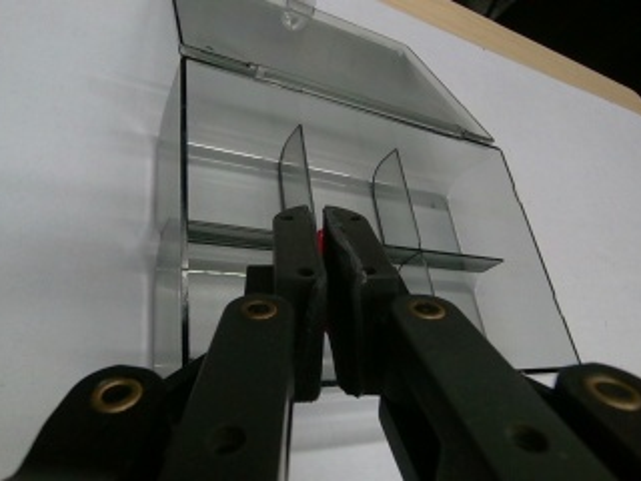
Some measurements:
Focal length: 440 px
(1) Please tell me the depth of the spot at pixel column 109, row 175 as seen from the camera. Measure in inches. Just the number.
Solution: 6.9
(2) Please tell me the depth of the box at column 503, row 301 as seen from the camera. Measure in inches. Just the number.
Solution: 9.4
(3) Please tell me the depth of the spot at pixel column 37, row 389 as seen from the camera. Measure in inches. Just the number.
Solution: 5.2
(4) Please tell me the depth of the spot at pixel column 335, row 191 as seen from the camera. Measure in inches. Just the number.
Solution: 9.3
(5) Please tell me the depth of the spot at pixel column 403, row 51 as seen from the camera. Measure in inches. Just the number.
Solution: 13.0
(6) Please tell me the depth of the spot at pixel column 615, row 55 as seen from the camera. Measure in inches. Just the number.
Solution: 41.7
